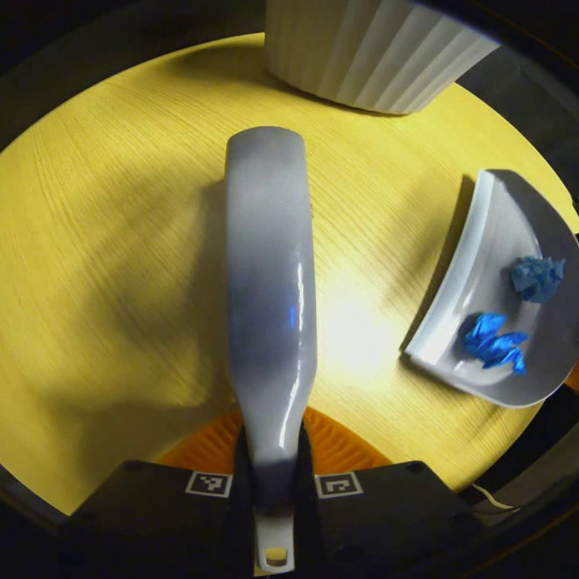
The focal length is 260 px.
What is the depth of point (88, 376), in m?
0.148
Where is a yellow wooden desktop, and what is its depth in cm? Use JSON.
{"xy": [84, 264], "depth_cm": 14.8}
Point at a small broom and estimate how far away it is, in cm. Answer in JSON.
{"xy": [270, 281], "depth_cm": 9.0}
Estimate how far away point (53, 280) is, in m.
0.145
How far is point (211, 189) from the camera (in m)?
0.154
